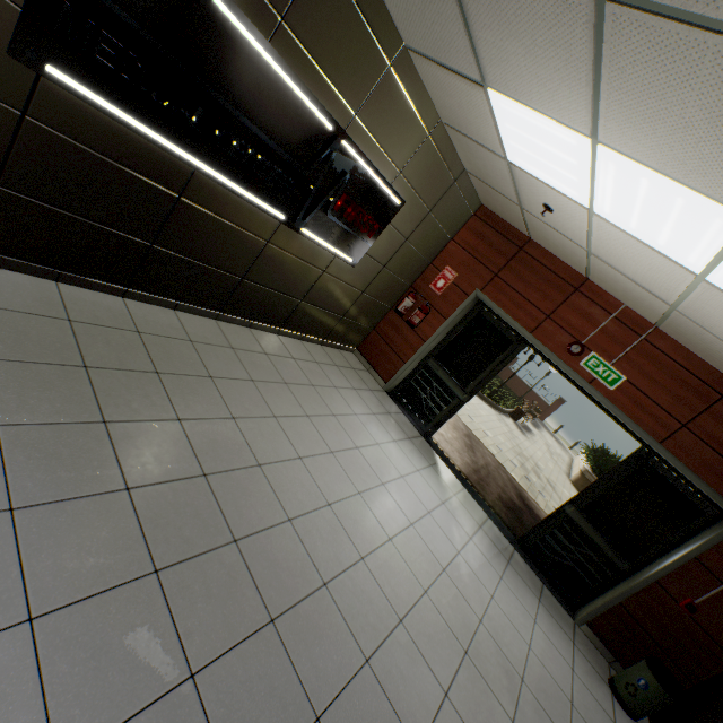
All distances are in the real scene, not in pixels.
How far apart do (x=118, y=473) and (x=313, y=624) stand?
1.48 metres

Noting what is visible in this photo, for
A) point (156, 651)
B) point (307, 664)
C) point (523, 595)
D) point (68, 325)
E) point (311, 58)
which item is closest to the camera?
point (156, 651)

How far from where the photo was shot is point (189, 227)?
3.28 meters

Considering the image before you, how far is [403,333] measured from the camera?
627cm

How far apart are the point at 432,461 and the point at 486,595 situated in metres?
1.93

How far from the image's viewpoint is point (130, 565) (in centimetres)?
180

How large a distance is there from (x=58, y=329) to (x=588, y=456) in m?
20.9

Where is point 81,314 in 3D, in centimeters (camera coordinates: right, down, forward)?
(-221, -37, 286)

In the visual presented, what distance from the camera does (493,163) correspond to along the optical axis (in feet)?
13.1

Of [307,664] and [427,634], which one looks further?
[427,634]

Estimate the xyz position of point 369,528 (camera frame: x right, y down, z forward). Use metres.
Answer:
(0.08, 1.51, 3.27)

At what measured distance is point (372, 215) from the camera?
4.45m

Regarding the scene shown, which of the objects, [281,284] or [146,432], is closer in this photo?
[146,432]

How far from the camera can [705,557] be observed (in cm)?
404

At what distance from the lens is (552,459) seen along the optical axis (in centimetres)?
1697

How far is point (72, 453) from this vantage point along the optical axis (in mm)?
2020

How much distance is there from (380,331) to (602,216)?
12.7 feet

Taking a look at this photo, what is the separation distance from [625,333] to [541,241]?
1636 millimetres

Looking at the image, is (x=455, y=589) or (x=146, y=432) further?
(x=455, y=589)

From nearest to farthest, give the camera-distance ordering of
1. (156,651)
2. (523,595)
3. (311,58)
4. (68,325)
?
(156,651)
(68,325)
(311,58)
(523,595)

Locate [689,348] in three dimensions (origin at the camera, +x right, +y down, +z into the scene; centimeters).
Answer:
(385, -15, 424)

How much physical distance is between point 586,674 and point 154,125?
254 inches

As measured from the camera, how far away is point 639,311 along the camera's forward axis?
4.44 meters
